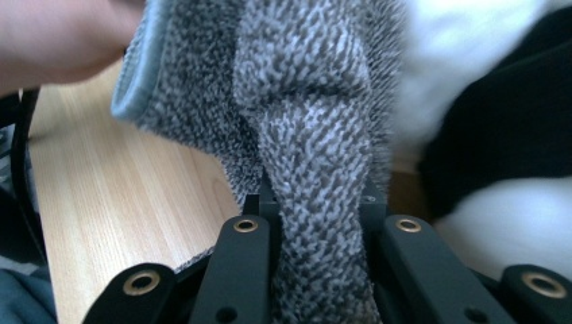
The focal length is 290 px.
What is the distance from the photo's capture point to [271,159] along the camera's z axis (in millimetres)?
77

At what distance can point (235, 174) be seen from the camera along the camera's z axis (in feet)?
0.386

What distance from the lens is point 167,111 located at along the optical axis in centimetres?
8.5

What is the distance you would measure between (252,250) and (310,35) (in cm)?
5.1

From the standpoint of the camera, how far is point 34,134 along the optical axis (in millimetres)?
260

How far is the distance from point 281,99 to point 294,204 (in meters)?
0.027

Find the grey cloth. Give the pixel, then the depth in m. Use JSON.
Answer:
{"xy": [304, 122], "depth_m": 0.072}

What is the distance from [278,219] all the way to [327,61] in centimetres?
4.2

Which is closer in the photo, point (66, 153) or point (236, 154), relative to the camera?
point (236, 154)

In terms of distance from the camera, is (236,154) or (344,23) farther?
(236,154)

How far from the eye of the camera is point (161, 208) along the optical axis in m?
0.202

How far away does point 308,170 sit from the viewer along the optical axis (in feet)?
0.239

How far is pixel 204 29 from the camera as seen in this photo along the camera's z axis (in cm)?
8.4

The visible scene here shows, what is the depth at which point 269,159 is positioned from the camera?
0.256 feet

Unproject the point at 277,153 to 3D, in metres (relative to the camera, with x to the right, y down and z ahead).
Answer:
(-0.002, -0.002, 0.076)

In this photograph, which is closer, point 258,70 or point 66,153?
point 258,70

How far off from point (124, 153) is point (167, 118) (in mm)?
171

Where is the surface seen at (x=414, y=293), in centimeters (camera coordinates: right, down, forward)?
(2.5, 2.5, 5.5)
